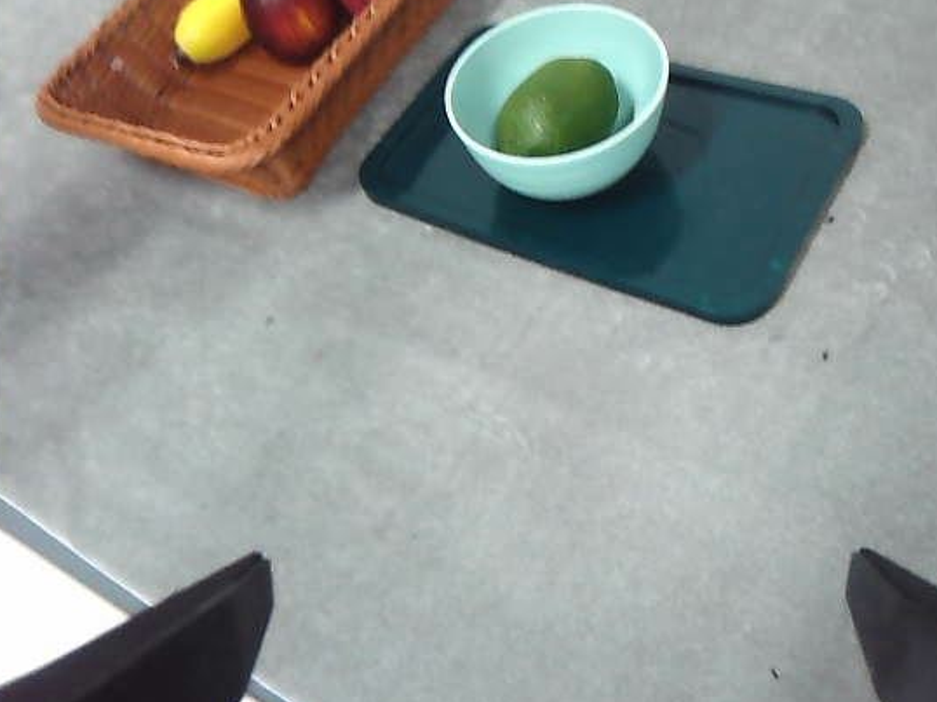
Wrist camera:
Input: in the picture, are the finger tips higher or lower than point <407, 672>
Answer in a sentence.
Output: In the picture, the finger tips appear higher than point <407, 672>.
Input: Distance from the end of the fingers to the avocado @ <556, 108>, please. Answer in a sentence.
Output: Right now, the avocado @ <556, 108> is 13.3 in from the gripper tips.
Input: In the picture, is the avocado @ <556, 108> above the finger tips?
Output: Yes.
